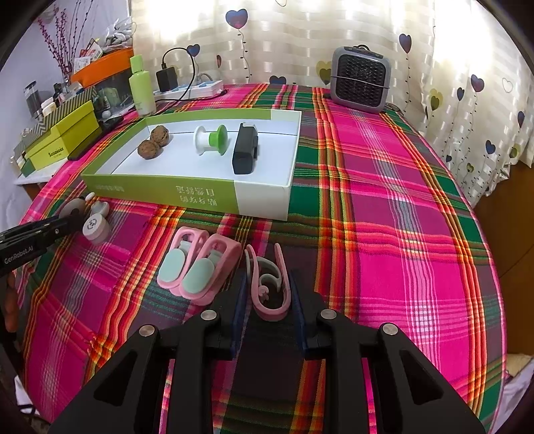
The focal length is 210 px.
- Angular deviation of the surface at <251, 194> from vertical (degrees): 1°
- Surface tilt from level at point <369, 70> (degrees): 88°
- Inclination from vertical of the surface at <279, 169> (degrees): 88°
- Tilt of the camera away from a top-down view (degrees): 41°
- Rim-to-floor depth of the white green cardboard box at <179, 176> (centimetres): 3.4 centimetres
